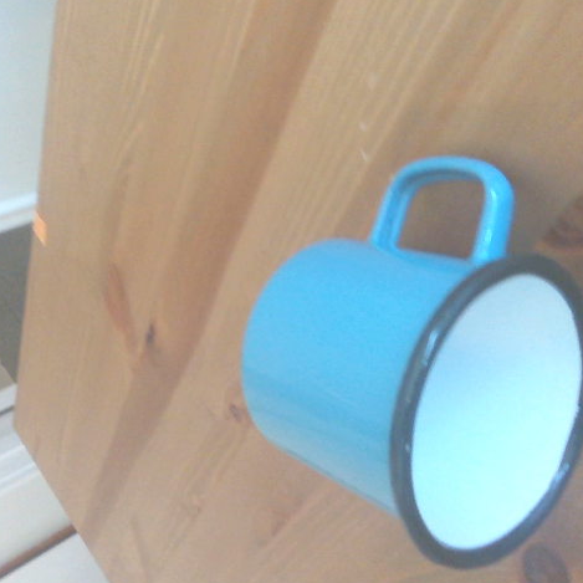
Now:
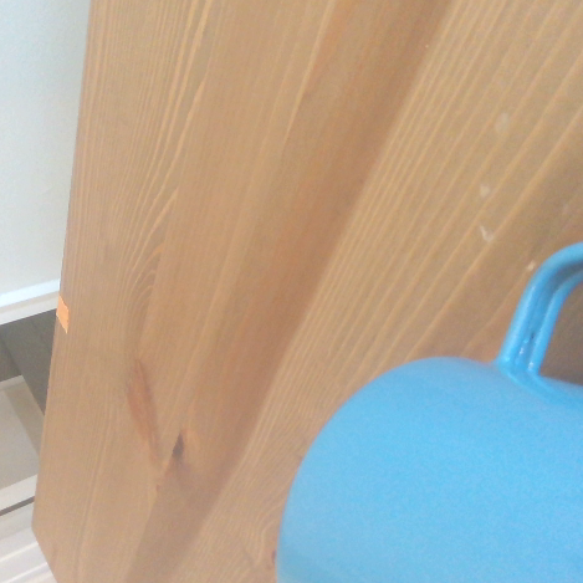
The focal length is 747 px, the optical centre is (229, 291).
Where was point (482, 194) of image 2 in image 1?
[362, 128]
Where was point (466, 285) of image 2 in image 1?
[354, 190]
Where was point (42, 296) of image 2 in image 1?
out of view
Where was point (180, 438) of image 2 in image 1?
[152, 326]
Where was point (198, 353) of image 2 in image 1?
[162, 254]
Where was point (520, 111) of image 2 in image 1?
[382, 73]
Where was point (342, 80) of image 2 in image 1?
[266, 45]
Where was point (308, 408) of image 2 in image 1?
[251, 287]
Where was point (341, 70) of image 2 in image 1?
[265, 38]
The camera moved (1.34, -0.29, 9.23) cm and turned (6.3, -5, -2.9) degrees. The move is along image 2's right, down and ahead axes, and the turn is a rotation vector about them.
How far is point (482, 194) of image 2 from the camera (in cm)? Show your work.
Match in image 1: (362, 128)
Lens distortion: small
With the camera's turn undone = (362, 128) rotated by (-6.3, 5, 2.9) degrees = (434, 219)
Shift in x = 434 - 482 = -48 px
Pixels from centre = 434 - 229 = 205 px
Depth = (focal length * move right - pixels from centre * move ahead) / shift = (747 * 1.34 - 205 * 9.23) / (-48) = (1000.98 - 1892.15) / (-48) = -891.17 / (-48) = 18.6 cm
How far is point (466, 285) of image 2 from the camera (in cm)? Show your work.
Match in image 1: (354, 190)
Lens distortion: small
With the camera's turn undone = (354, 190) rotated by (-6.3, 5, 2.9) degrees = (424, 280)
Shift in x = 424 - 466 = -42 px
Pixels from centre = 424 - 229 = 195 px
Depth = (focal length * move right - pixels from centre * move ahead) / shift = (747 * 1.34 - 195 * 9.23) / (-42) = (1000.98 - 1799.85) / (-42) = -798.87 / (-42) = 19.0 cm
